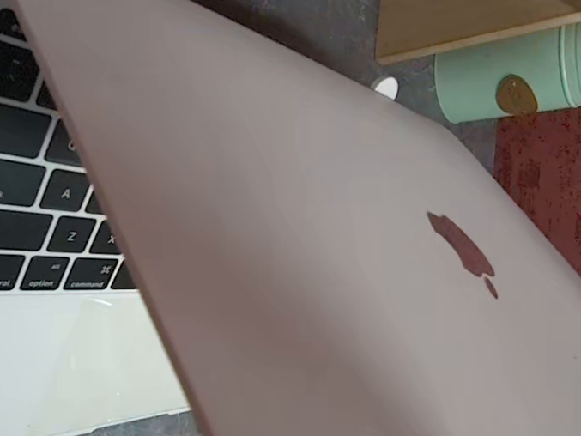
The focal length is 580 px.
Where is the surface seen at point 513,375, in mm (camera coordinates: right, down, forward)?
(69, 46, 180)

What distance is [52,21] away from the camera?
0.135 m

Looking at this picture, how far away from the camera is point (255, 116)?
17.9 centimetres

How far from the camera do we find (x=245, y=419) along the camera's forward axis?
0.289ft

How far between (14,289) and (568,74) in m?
0.572

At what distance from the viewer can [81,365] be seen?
27.4 centimetres

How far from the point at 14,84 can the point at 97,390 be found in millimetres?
166

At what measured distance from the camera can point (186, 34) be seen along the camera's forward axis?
0.187 meters

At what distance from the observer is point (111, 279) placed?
25.7 cm

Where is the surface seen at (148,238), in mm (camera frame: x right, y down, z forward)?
(-26, 4, 102)

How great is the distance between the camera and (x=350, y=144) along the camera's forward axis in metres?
0.226

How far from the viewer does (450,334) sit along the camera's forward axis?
0.550ft

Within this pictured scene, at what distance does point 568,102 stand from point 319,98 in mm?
485

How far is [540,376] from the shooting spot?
0.643 feet

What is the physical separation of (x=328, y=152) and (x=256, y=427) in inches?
5.00

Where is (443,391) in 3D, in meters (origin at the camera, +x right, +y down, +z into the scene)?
(0.037, 0.040, 0.140)

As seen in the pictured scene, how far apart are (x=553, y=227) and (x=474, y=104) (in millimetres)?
259
